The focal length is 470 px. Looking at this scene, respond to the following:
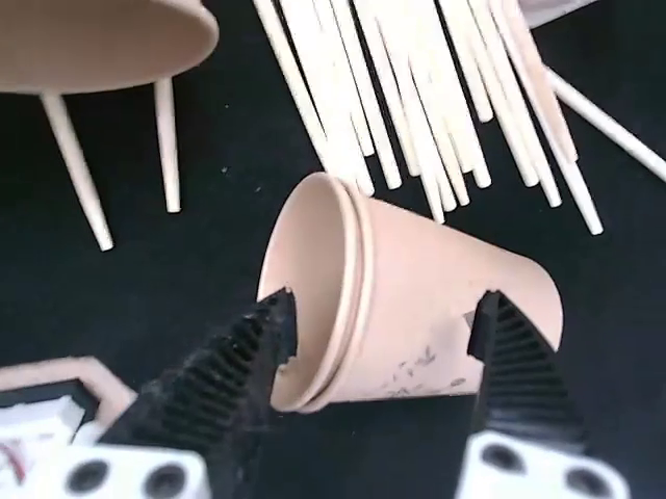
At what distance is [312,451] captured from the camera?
20.7 cm

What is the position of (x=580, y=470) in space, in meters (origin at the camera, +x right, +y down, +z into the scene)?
(0.039, 0.035, 0.073)

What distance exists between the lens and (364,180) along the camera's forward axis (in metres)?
0.181

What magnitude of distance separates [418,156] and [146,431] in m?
0.139

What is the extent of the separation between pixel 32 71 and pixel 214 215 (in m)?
0.070

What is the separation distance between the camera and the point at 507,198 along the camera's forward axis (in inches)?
7.92

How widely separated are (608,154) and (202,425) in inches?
7.96

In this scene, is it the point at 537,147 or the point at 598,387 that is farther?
the point at 598,387

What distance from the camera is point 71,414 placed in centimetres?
17.1

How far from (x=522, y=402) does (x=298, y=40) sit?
0.134 metres

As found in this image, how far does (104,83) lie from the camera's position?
150 mm

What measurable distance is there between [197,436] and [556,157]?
0.588ft

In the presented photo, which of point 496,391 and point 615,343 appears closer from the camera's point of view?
point 496,391

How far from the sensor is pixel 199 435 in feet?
0.282

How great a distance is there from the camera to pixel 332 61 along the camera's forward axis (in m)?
0.169

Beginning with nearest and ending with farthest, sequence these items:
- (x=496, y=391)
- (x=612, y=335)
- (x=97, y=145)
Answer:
(x=496, y=391)
(x=97, y=145)
(x=612, y=335)

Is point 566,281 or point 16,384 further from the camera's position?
point 566,281

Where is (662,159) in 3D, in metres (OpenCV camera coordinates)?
(0.152, -0.038, 0.214)

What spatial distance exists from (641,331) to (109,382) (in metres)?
0.243

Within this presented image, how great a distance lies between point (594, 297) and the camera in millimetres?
223

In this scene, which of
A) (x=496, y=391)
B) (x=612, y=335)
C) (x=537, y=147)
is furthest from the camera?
(x=612, y=335)

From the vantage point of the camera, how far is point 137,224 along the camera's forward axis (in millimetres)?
171

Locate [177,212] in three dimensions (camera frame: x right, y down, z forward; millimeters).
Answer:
(-55, -11, 173)
